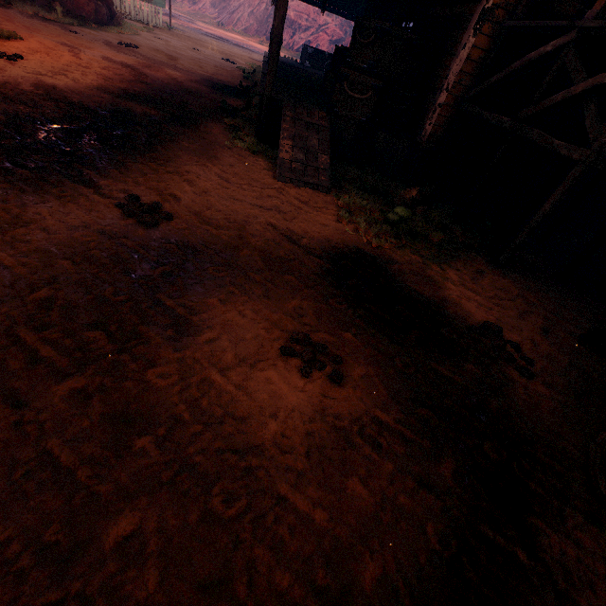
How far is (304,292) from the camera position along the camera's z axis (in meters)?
3.46

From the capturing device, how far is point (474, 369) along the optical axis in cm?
326

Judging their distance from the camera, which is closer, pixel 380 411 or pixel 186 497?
pixel 186 497

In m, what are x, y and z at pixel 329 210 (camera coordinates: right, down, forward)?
(0.46, -1.62, 5.32)

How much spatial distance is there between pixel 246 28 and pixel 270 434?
5456cm

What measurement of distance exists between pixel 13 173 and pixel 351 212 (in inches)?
186

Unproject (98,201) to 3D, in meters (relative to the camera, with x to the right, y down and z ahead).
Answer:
(-2.52, -1.25, 3.72)

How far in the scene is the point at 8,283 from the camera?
2514mm

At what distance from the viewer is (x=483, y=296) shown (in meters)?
4.56

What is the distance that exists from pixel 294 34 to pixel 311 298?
165ft

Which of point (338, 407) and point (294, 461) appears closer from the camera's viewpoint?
point (294, 461)

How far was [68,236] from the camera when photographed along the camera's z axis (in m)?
3.13

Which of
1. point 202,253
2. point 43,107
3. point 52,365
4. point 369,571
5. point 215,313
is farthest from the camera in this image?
point 43,107

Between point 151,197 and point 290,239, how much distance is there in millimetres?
1939

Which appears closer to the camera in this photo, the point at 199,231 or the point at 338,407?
the point at 338,407

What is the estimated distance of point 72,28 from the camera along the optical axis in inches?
456

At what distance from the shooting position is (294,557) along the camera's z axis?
1.70 m

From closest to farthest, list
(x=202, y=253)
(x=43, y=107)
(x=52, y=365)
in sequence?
(x=52, y=365) < (x=202, y=253) < (x=43, y=107)

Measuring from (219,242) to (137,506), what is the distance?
110 inches

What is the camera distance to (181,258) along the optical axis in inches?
130

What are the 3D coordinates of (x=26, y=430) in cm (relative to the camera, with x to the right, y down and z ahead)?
(-164, 76, 180)

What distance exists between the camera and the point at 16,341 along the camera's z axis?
218 cm

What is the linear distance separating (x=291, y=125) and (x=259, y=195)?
2474mm
